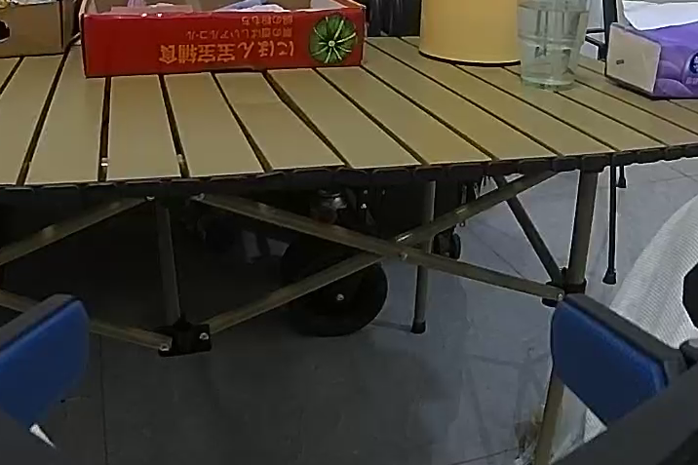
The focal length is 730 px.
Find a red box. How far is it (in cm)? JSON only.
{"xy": [320, 28], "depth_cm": 82.4}
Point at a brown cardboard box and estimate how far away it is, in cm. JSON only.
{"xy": [22, 28], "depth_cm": 88.0}
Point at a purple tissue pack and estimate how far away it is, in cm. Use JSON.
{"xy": [688, 59], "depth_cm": 73.5}
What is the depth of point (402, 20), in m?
1.075
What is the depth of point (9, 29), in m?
0.875
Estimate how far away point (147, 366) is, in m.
1.065
